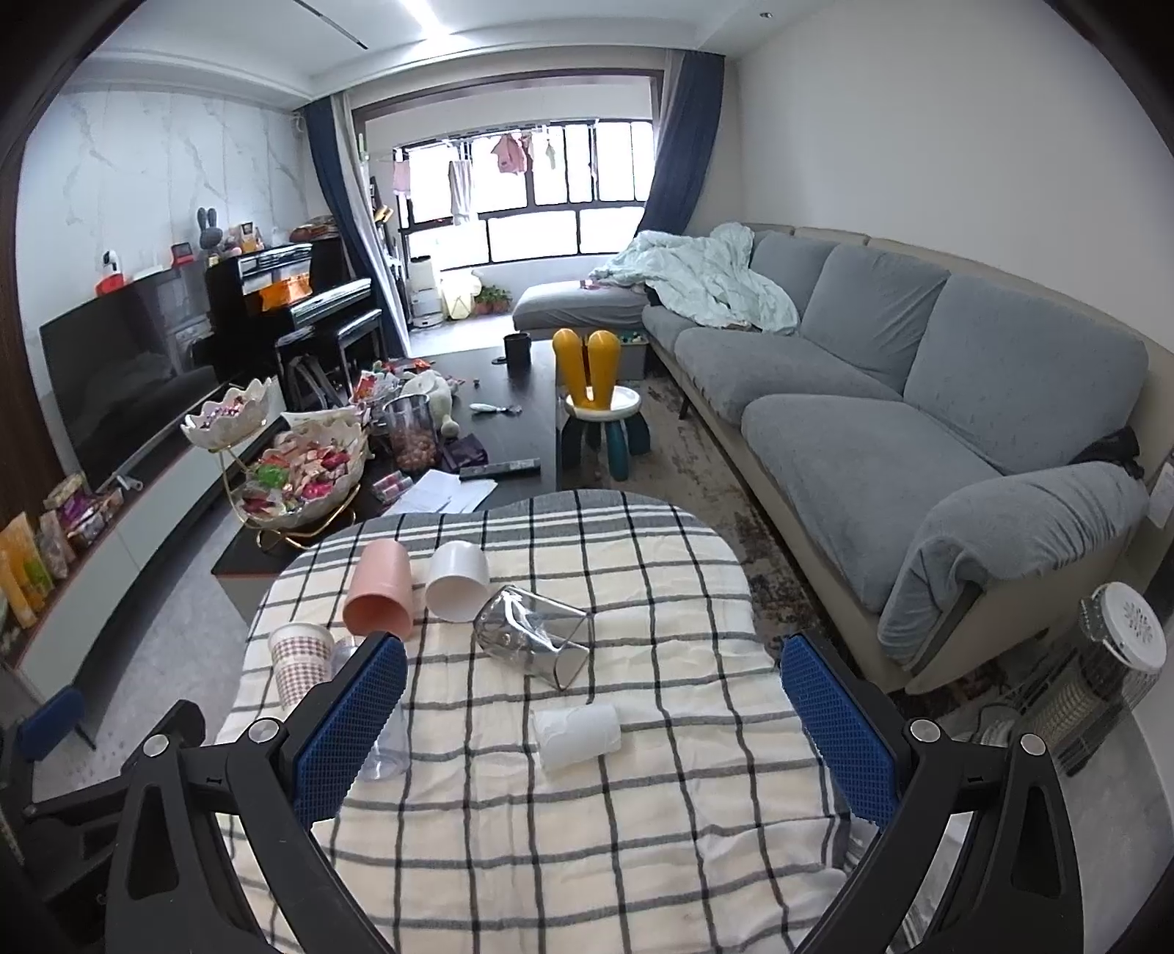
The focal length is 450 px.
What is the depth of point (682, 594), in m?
0.467
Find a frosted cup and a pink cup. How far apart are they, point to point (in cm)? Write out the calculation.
Frosted cup: at (458, 571), depth ≈ 42.0 cm
Pink cup: at (376, 604), depth ≈ 41.3 cm
Gap across the image ≈ 9.7 cm
Depth gap = 42.0 − 41.3 = 0.7 cm
Straight-line distance = √(gap across the image² + depth gap²) = √(9.7² + 0.7²) = 9.7 cm
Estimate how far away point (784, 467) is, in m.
0.939
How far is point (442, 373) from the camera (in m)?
1.427
